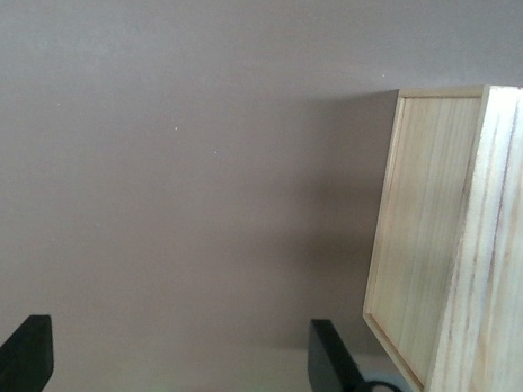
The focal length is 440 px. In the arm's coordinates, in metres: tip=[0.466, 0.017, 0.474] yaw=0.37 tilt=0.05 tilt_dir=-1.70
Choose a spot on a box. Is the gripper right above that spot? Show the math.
Box: at (464, 241)
Where the gripper would land: (210, 177)
Offset right in the image ≈ 0.258 m
Offset up in the image ≈ -0.041 m
Image right, in the arm's axes = (cos(yaw), sin(yaw)) = (cos(0.37), sin(0.37)) = (0.932, 0.362)
Image up, in the arm's axes = (-sin(yaw), cos(yaw)) = (-0.362, 0.932)
Move = offset right × image right + offset up × image up = 0.258 × (0.932, 0.362) + (-0.041) × (-0.362, 0.932) = (0.255, 0.055) m
Target = tip + move = (0.466, 0.017) + (0.255, 0.055) = (0.721, 0.072) m
Length of the move = √(0.255² + 0.055²) = 0.261 m
Lined up (within 0.02 m)? 0.261 ≥ 0.02, so no
